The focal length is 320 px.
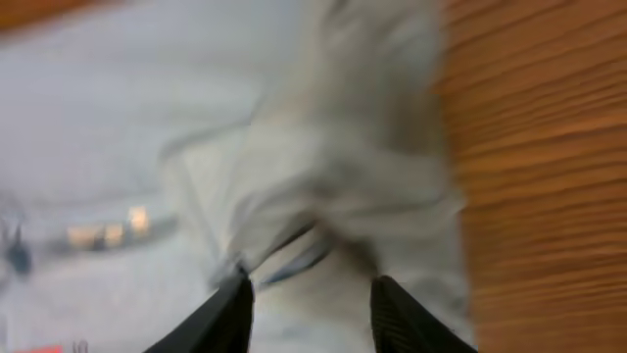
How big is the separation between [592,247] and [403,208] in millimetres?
96

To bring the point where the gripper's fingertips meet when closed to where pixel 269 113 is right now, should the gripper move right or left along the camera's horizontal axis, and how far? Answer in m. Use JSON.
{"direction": "left", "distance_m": 0.022}

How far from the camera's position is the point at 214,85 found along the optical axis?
0.172 m

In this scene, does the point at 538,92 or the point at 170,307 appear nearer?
the point at 538,92

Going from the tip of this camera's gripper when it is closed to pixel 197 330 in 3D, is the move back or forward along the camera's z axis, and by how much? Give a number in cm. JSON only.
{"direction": "back", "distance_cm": 3.4}

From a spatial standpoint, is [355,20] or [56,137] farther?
[56,137]

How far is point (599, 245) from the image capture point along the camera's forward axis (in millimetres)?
159

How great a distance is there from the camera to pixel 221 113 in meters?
0.176

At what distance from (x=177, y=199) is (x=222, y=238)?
37 millimetres

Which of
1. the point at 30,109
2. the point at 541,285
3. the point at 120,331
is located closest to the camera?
the point at 541,285

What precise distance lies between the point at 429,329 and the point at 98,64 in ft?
0.687

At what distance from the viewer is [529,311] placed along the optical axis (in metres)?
0.176

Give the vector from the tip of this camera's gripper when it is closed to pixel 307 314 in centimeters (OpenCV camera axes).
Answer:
(-0.2, 5.5, 11.0)

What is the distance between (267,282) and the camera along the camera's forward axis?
20.3cm

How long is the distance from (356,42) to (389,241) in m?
0.107

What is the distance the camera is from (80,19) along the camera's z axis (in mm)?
175

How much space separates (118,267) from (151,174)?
0.264ft

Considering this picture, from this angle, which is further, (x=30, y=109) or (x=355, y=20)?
(x=30, y=109)

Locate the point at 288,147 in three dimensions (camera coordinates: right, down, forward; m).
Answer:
(-0.012, -0.015, 0.174)

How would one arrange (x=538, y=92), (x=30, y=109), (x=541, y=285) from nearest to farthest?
1. (x=538, y=92)
2. (x=541, y=285)
3. (x=30, y=109)

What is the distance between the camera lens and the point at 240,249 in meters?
0.199

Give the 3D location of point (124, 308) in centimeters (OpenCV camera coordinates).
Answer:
(-13.7, 9.8, 23.3)

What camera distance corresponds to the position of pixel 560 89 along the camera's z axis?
0.143 m

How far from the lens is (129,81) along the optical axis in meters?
0.180

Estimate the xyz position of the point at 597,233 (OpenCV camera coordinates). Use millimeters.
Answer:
(144, 29, 158)

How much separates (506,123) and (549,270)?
8.4 cm

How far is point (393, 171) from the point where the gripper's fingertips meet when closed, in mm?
93
